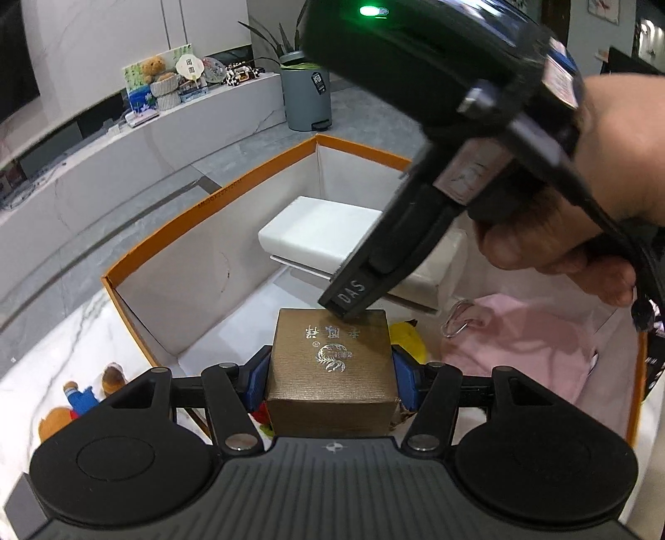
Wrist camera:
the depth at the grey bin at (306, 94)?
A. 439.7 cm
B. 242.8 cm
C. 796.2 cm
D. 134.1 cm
D

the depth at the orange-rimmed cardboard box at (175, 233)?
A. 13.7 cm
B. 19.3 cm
B

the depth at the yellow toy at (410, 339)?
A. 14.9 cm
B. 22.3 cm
B

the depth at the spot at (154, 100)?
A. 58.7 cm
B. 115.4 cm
B

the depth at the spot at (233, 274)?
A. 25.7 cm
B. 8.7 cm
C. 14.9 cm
A

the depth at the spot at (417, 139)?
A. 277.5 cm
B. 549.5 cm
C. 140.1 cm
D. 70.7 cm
C

